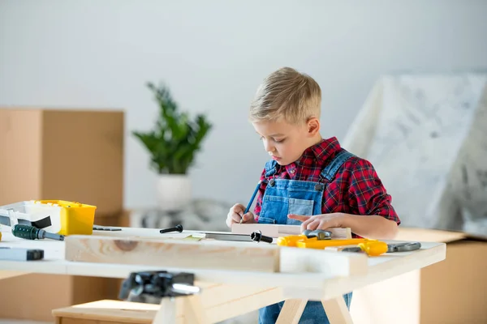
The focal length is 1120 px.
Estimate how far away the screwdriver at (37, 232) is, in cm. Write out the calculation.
Edges: (12, 229), (64, 238)
Actual span across the view ~ 11.4 cm
Span in pixels = sqrt((64 - 12)**2 + (238 - 229)**2) = 53 px
Distance = focal length * actual span / span in pixels = 1120 * 11.4 / 53 = 240.9 cm
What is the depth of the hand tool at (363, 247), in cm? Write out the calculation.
Edges: (343, 249), (387, 251)
Actual span across the view ~ 8.6 cm
Span in pixels = sqrt((387 - 343)**2 + (251 - 249)**2) = 44 px
Distance = focal length * actual span / span in pixels = 1120 * 8.6 / 44 = 218.9 cm
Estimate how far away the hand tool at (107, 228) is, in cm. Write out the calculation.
Edges: (92, 227), (121, 229)
Actual span across the view ~ 6.7 cm
Span in pixels = sqrt((121 - 92)**2 + (229 - 227)**2) = 29 px
Distance = focal length * actual span / span in pixels = 1120 * 6.7 / 29 = 258.8 cm
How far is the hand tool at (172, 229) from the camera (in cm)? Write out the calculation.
Edges: (159, 230), (183, 229)
Actual span across the view ~ 5.4 cm
Span in pixels = sqrt((183 - 159)**2 + (230 - 229)**2) = 24 px
Distance = focal length * actual span / span in pixels = 1120 * 5.4 / 24 = 252.0 cm
